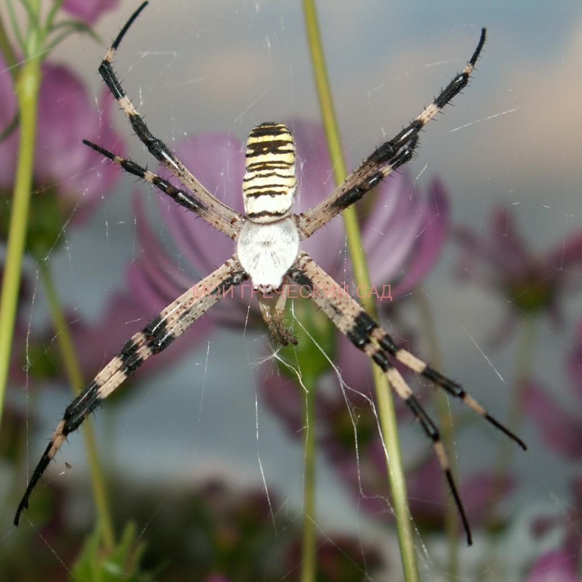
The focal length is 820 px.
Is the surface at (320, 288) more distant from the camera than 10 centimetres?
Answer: Nope
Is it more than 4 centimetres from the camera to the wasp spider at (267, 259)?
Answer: Yep
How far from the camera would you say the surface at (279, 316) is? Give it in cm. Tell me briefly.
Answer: Estimated at 7.1 centimetres.
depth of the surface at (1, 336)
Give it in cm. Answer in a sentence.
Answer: The camera is 6.5 centimetres from the surface at (1, 336).
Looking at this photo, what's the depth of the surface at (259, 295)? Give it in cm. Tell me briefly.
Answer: Roughly 7.6 centimetres from the viewpoint.
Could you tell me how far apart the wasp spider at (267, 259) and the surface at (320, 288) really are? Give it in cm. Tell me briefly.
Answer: About 0.6 centimetres apart.
